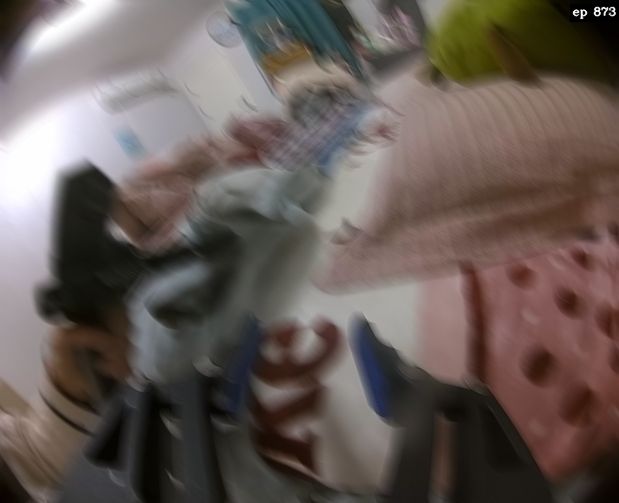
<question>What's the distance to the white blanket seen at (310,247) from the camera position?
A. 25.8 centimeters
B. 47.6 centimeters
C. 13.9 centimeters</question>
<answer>A.</answer>
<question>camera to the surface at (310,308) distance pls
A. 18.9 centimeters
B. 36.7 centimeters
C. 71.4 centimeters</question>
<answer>A.</answer>
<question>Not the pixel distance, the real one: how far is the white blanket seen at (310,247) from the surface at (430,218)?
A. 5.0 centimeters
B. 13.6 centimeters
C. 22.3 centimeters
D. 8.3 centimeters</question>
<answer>B.</answer>
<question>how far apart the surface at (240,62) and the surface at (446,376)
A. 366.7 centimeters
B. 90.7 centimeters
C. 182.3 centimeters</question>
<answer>A.</answer>
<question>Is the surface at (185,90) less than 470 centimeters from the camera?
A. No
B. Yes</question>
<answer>B.</answer>
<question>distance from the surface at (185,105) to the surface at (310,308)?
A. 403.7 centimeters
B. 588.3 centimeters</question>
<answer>A.</answer>
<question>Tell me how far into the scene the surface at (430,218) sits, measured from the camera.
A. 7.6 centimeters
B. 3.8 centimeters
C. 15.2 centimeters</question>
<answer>C.</answer>
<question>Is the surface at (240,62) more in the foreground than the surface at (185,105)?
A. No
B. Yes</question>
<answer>B.</answer>
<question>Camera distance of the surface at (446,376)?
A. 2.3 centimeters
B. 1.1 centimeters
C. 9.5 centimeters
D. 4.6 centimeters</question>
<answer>C.</answer>
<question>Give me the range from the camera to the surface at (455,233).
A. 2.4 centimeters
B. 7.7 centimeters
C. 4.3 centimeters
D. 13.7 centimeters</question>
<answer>D.</answer>
